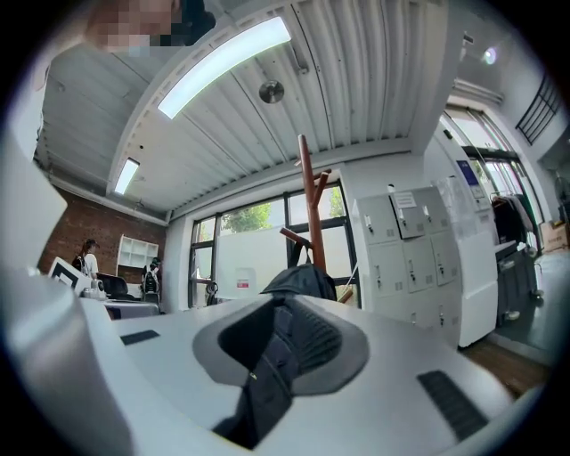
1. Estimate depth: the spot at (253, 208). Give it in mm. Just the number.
2621
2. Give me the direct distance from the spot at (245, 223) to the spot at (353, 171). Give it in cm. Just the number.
211.0
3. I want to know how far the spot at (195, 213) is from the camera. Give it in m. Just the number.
2.883
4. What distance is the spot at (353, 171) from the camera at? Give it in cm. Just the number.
177.7
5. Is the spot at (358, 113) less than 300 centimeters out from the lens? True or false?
true
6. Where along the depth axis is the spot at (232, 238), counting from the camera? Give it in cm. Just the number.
260.9
